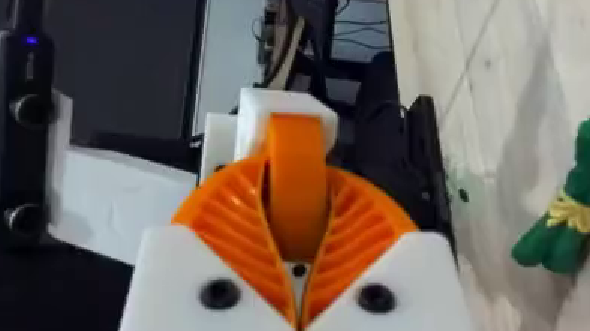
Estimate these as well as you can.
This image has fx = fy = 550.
### In this picture, how far from the camera is the vegetable located at (586, 193)?
26.5 cm

### In this picture, how far from the camera is point (35, 220)?
31.8 cm

### Camera-to-point (234, 312) range?
13.4 cm

### When you look at this picture and think about how far things are from the camera, which would you say is nearer, point (429, 217) or point (174, 117)?
point (429, 217)

### Check whether point (54, 210) lies at a greater depth than point (397, 12).
no

### Is point (569, 204) out past 41 cm from the camera?
no

